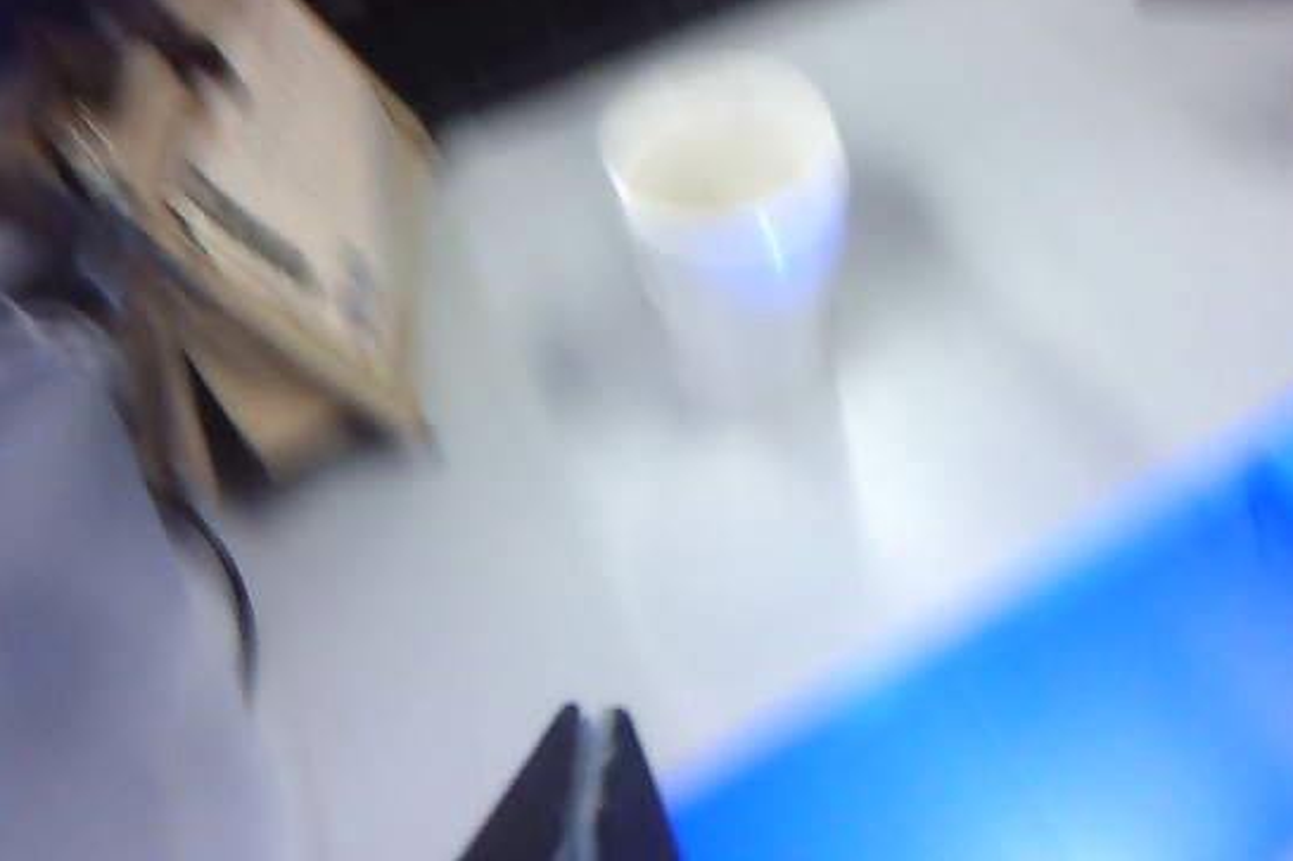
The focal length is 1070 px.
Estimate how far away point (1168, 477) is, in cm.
41.5
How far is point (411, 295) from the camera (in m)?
0.520
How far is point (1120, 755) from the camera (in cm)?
34.8
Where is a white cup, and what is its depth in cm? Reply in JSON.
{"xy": [717, 148], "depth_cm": 41.0}
